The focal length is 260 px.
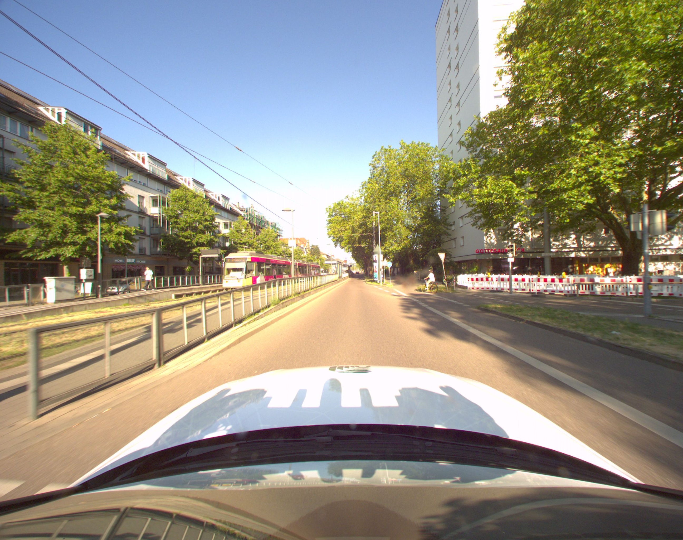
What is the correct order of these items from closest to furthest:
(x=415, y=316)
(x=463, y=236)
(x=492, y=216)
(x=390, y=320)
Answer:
(x=390, y=320)
(x=415, y=316)
(x=492, y=216)
(x=463, y=236)

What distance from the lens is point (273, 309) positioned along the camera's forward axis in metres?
9.34

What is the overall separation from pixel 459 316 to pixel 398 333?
3.51 meters

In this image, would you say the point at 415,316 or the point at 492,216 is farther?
the point at 492,216

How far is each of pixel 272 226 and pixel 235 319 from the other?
76438 millimetres

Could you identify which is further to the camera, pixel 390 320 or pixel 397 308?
pixel 397 308

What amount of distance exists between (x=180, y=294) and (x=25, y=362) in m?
13.1

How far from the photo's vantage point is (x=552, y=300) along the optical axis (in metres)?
13.2

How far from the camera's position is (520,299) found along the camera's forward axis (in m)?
14.3

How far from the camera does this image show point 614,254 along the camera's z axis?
27387mm

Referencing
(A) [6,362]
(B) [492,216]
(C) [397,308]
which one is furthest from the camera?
(B) [492,216]

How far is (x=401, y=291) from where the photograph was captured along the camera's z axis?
2186 cm

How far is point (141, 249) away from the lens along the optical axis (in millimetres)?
33990

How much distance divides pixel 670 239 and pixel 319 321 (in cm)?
4242

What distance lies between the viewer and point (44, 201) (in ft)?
64.5

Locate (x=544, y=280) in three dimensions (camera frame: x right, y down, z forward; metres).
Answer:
(12.34, 0.71, 15.93)

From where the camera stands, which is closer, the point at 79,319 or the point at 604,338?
the point at 604,338

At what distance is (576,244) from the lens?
29082mm

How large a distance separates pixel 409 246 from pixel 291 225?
27.4 meters

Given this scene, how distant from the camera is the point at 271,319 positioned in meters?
8.33

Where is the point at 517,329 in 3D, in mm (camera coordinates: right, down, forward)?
(4543, 1600, 6786)

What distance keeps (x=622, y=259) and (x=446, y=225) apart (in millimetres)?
20180

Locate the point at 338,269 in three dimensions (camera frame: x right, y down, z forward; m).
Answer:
(-1.14, 0.12, 37.46)
